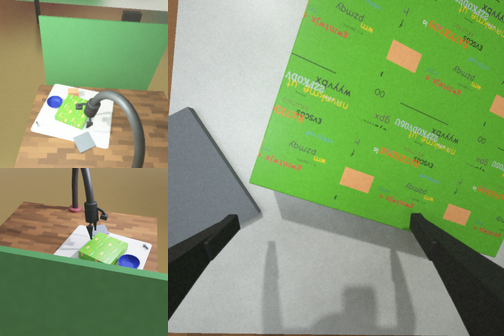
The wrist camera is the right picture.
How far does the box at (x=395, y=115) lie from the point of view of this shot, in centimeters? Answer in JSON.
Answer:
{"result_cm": 11.7}
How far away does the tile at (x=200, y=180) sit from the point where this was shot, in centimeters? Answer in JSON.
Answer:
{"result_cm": 14.3}
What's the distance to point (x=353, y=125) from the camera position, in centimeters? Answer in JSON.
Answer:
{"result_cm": 11.4}
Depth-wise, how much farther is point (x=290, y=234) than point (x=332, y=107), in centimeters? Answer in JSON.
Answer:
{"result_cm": 5.7}
